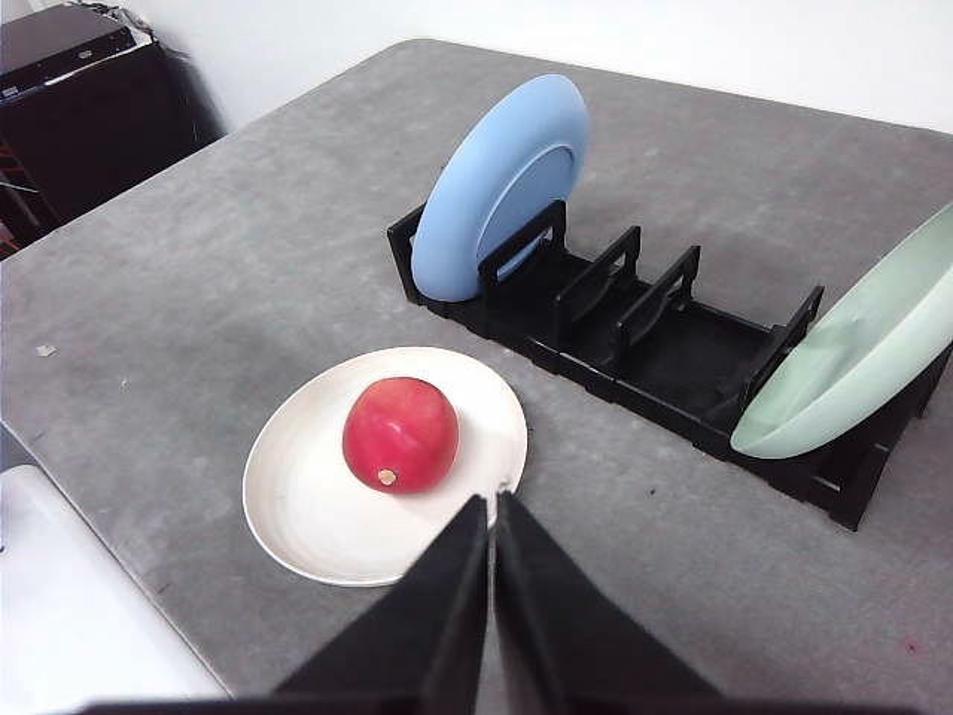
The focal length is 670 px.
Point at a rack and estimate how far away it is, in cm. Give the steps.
Location: (679, 361)
Opposite edges: (614, 401), (694, 246)
Apparent size = sqrt((694 - 614)^2 + (401 - 246)^2) = 174 px
Real size ≈ 13.0 cm
Distance from the camera = focal length * real size / apparent size = 670 * 13.0 / 174 = 50.1 cm
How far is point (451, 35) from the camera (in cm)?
107.3
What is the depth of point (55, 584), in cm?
46.8
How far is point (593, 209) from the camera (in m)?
0.691
